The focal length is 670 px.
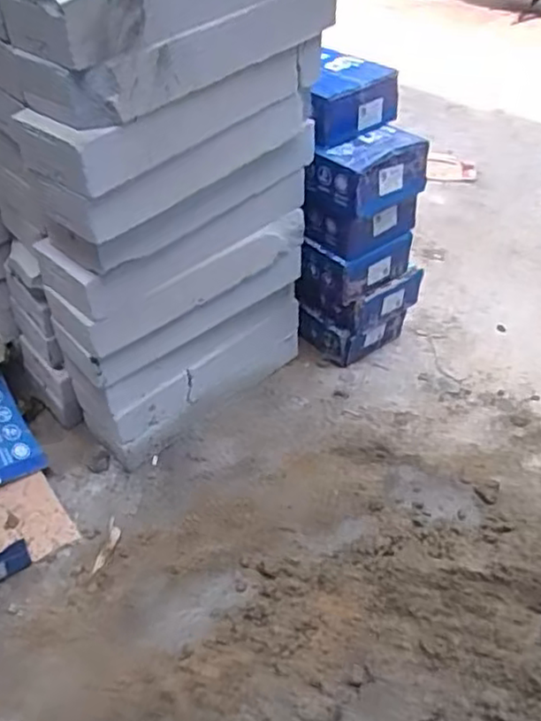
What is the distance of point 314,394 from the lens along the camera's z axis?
1.784 m

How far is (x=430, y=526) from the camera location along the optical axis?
1.456 meters

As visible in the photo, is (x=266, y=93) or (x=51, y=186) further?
(x=266, y=93)

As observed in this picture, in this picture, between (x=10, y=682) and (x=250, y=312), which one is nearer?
(x=10, y=682)

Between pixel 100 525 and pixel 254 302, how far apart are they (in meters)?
0.622

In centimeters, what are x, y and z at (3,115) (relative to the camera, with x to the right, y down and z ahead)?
(-49.2, -45.3, 118.1)

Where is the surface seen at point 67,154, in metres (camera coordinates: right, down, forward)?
(-0.324, -0.329, 1.032)

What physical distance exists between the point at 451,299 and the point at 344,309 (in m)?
0.484

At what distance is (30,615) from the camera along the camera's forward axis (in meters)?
1.337

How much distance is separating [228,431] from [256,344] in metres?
0.230

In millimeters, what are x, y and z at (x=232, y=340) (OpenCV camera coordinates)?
(-96, -51, 1611)

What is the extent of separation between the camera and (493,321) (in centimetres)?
199.4

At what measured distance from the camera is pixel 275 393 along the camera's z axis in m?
1.773

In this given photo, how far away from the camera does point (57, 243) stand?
125.9 cm

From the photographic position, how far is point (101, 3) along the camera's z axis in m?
0.920

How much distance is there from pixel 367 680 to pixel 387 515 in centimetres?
36.2

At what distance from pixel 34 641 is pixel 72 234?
2.610ft

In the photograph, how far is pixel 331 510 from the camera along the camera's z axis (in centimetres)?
152.3

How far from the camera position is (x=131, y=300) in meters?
1.320

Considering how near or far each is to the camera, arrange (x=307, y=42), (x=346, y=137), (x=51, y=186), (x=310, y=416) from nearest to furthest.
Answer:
(x=51, y=186) → (x=307, y=42) → (x=346, y=137) → (x=310, y=416)

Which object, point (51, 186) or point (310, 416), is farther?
point (310, 416)

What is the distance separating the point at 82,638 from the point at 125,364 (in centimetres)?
55.0

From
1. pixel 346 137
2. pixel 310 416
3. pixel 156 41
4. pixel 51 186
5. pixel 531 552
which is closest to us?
pixel 156 41
